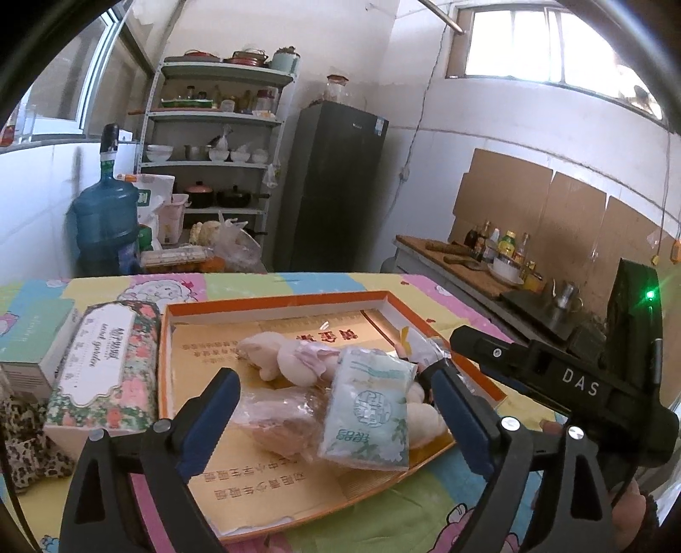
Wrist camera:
### Need depth of the point at column 335, row 157 from the camera.
1.65 m

### what is distance of the point at column 524, row 170 to the camera
1.02 m

### I'd like to know the distance between the point at column 339, row 236 and the point at column 456, row 295.
1.25 m

### Depth estimate for the point at column 303, row 79, please.
1.62 m

### Work out which of the point at column 323, row 95 and the point at column 484, row 110 is closer to the camera.
The point at column 484, row 110

### For this photo, is the point at column 339, row 236 or the point at column 456, row 295 closer to the camera?
The point at column 456, row 295

